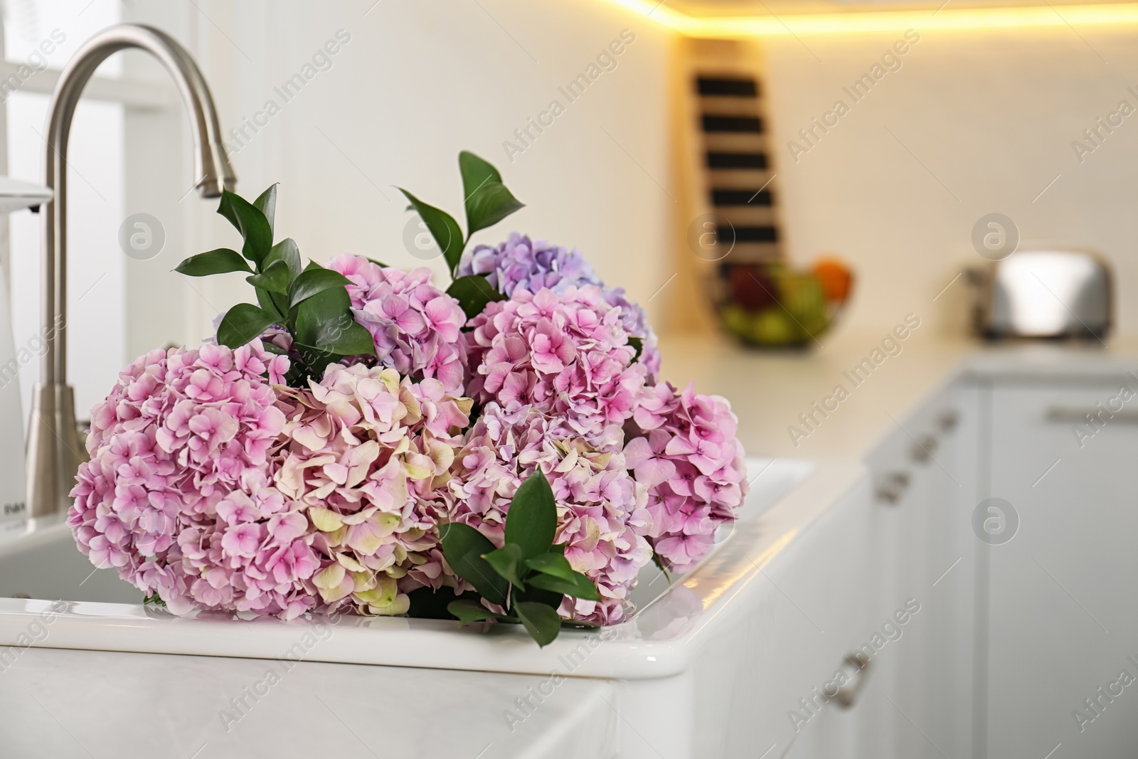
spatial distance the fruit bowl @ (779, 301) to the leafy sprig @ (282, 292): 226 cm.
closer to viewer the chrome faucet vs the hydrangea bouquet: The hydrangea bouquet.
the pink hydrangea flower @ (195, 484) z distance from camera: 109 cm.
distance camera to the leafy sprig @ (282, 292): 115 cm.
